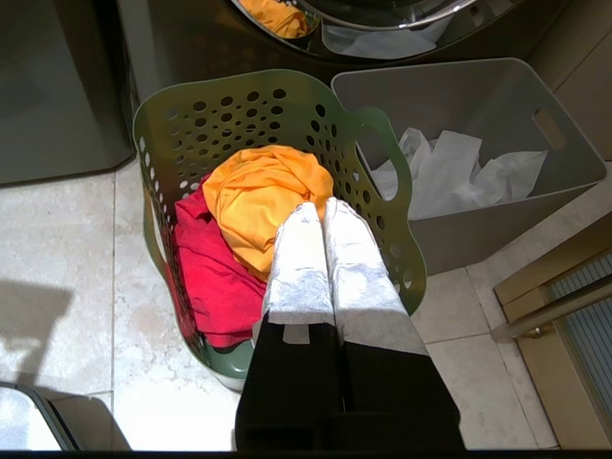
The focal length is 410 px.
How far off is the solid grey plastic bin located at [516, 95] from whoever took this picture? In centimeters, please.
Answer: Estimated at 72.8 cm.
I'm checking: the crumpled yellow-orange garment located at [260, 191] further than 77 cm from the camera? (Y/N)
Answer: N
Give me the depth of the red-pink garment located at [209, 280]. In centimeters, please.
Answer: Depth: 58.9 cm.
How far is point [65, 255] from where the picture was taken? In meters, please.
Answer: Close to 0.705 m.
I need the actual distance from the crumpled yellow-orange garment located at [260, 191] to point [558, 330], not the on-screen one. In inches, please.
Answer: Estimated: 21.6 in.
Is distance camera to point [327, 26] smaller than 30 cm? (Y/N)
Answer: N
